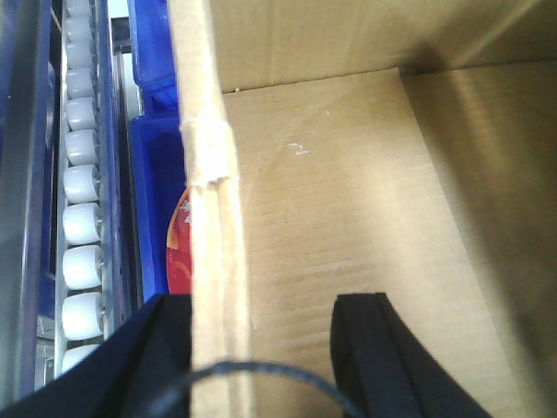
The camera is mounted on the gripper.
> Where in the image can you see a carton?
(351, 203)
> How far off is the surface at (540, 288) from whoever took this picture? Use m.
0.304 metres.
